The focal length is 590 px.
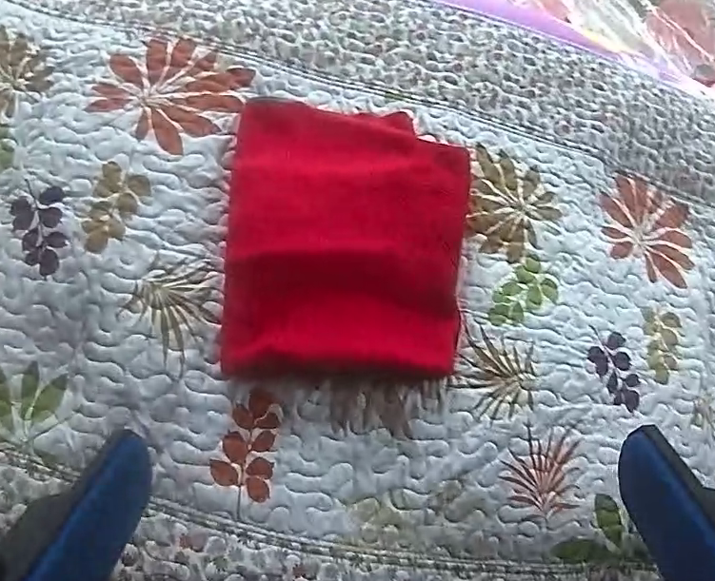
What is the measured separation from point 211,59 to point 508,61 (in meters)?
0.19

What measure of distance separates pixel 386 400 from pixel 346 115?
0.15 m

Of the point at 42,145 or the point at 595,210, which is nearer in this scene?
the point at 42,145

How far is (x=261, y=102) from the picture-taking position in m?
0.31

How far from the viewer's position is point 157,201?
280mm

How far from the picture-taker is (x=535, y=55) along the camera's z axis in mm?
359

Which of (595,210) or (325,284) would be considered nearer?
(325,284)

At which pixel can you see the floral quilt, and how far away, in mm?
(575, 378), 295 mm

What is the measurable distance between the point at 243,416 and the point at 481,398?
0.12 metres

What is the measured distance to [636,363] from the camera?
31.1cm

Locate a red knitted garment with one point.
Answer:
(343,244)

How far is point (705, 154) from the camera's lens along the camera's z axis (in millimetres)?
372

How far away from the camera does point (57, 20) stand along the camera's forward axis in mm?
307

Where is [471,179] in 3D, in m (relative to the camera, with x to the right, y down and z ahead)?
(0.066, -0.064, 0.328)

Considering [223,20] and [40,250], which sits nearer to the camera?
[40,250]

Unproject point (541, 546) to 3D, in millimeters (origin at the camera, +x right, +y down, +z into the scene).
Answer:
(91, 130, 264)

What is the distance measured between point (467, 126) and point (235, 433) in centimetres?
21.9

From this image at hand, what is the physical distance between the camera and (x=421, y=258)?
0.942 ft

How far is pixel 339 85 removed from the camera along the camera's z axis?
1.091ft
